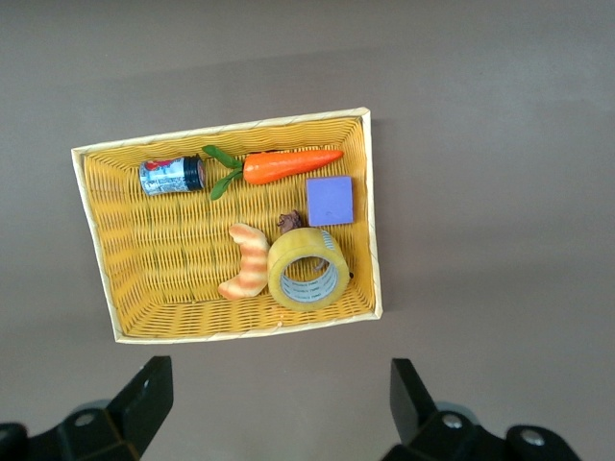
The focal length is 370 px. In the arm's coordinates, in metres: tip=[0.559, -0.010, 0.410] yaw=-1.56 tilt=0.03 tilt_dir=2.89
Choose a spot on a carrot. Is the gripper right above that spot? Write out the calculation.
Carrot: at (265, 167)
Spot straight below the gripper: (301, 239)
Gap right in the image ≈ -0.049 m
Gap up in the image ≈ 0.096 m
Image right, in the arm's axes = (cos(yaw), sin(yaw)) = (cos(-1.56), sin(-1.56)) = (0.011, -1.000)
Image up, in the arm's axes = (-sin(yaw), cos(yaw)) = (1.000, 0.011)
Move = gap right × image right + gap up × image up = -0.049 × (0.011, -1.000) + 0.096 × (1.000, 0.011) = (0.095, 0.050) m
Target = tip + move = (0.559, -0.010) + (0.095, 0.050) = (0.654, 0.040) m
Distance to move = √(0.095² + 0.050²) = 0.107 m
Lined up (within 0.02 m)? 0.107 ≥ 0.02, so no
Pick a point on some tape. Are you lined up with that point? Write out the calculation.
Tape: at (306, 242)
Spot straight below the gripper: (301, 239)
Gap right in the image ≈ 0.007 m
Gap up in the image ≈ -0.003 m
Image right, in the arm's axes = (cos(yaw), sin(yaw)) = (cos(-1.56), sin(-1.56)) = (0.011, -1.000)
Image up, in the arm's axes = (-sin(yaw), cos(yaw)) = (1.000, 0.011)
Move = gap right × image right + gap up × image up = 0.007 × (0.011, -1.000) + (-0.003) × (1.000, 0.011) = (-0.003, -0.007) m
Target = tip + move = (0.559, -0.010) + (-0.003, -0.007) = (0.556, -0.017) m
Distance to move = √((-0.003)² + (-0.007)²) = 0.008 m
Lined up (within 0.02 m)? 0.008 < 0.02, so yes
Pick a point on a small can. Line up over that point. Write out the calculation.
Small can: at (178, 175)
Spot straight below the gripper: (301, 239)
Gap right in the image ≈ -0.165 m
Gap up in the image ≈ 0.086 m
Image right, in the arm's axes = (cos(yaw), sin(yaw)) = (cos(-1.56), sin(-1.56)) = (0.011, -1.000)
Image up, in the arm's axes = (-sin(yaw), cos(yaw)) = (1.000, 0.011)
Move = gap right × image right + gap up × image up = -0.165 × (0.011, -1.000) + 0.086 × (1.000, 0.011) = (0.084, 0.166) m
Target = tip + move = (0.559, -0.010) + (0.084, 0.166) = (0.643, 0.156) m
Distance to move = √(0.084² + 0.166²) = 0.186 m
Lined up before moving (within 0.02 m)? 0.186 ≥ 0.02, so no
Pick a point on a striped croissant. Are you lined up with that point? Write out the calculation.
Striped croissant: at (248, 282)
Spot straight below the gripper: (301, 239)
Gap right in the image ≈ -0.079 m
Gap up in the image ≈ -0.070 m
Image right, in the arm's axes = (cos(yaw), sin(yaw)) = (cos(-1.56), sin(-1.56)) = (0.011, -1.000)
Image up, in the arm's axes = (-sin(yaw), cos(yaw)) = (1.000, 0.011)
Move = gap right × image right + gap up × image up = -0.079 × (0.011, -1.000) + (-0.070) × (1.000, 0.011) = (-0.071, 0.078) m
Target = tip + move = (0.559, -0.010) + (-0.071, 0.078) = (0.488, 0.068) m
Distance to move = √((-0.071)² + 0.078²) = 0.105 m
Lined up (within 0.02 m)? 0.105 ≥ 0.02, so no
